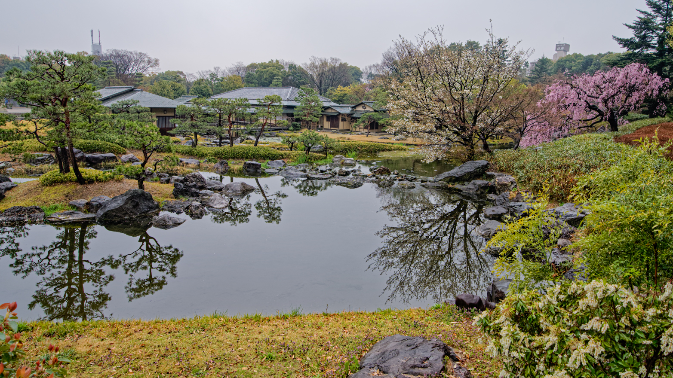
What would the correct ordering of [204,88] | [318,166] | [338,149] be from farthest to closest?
1. [204,88]
2. [338,149]
3. [318,166]

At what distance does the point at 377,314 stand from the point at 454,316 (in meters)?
1.49

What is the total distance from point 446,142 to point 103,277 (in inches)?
740

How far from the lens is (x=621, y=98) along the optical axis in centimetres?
2628

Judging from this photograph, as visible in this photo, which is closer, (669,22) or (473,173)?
(473,173)

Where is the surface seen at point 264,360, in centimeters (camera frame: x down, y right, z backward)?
(250, -104, -528)

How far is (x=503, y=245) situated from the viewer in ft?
17.5

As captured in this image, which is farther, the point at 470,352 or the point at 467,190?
the point at 467,190

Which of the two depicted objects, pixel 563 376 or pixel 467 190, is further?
pixel 467 190

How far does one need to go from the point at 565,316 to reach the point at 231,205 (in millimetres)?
14590

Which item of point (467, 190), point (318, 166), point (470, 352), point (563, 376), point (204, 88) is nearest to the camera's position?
point (563, 376)

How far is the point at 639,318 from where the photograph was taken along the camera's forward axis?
2632 mm

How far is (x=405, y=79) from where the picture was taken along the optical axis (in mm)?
22966

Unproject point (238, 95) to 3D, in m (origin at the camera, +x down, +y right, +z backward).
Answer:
(-12.43, -12.88, -49.38)

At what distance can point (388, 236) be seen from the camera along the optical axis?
12085 millimetres

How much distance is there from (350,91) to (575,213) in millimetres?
49279

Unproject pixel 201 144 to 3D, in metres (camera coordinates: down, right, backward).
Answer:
(-4.00, -12.04, -33.32)

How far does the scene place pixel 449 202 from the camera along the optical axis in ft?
54.2

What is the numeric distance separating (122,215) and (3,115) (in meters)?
6.78

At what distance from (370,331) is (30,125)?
126 ft

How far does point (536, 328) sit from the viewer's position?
316 cm

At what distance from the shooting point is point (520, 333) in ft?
9.68

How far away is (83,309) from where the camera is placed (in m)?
7.68
